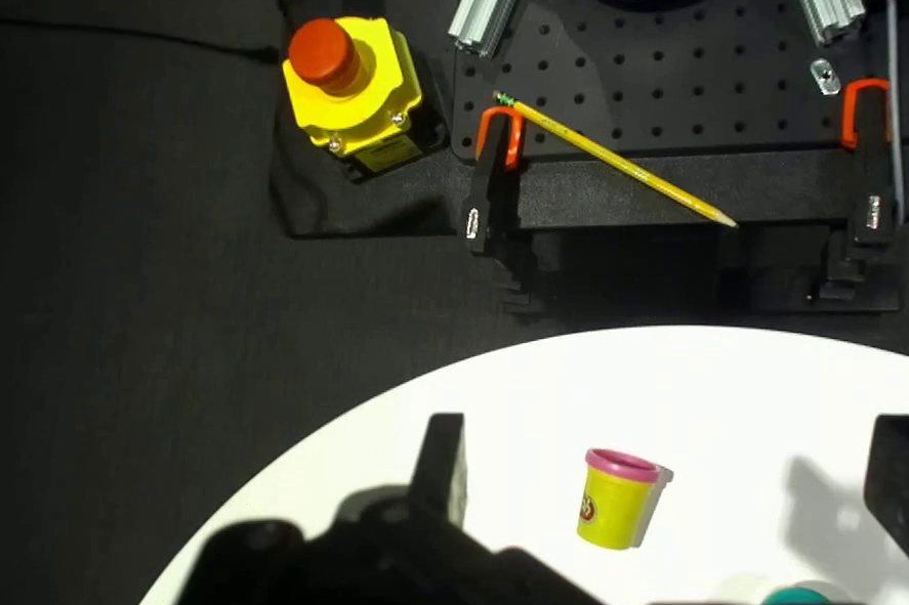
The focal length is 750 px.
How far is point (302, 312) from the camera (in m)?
1.435
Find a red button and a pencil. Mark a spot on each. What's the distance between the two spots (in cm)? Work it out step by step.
Red button: at (322, 51), depth ≈ 46.8 cm
Pencil: at (663, 186), depth ≈ 47.3 cm
Gap across the image ≈ 22.9 cm
Depth gap = 47.3 - 46.8 = 0.5 cm
Distance = √(gap across the image² + depth gap²) = √(22.9² + 0.5²) = 22.9 cm
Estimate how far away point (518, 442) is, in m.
0.538
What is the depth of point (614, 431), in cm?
52.2
